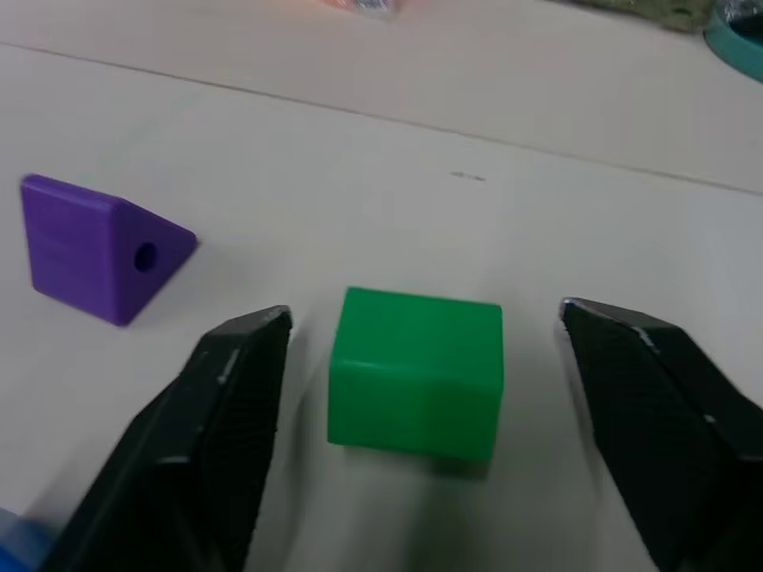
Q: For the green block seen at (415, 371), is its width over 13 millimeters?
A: Yes.
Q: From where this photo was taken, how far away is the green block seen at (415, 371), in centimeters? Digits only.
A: 8.1
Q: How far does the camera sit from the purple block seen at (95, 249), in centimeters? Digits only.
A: 11.0
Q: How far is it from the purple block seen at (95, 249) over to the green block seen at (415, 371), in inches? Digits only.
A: 3.2
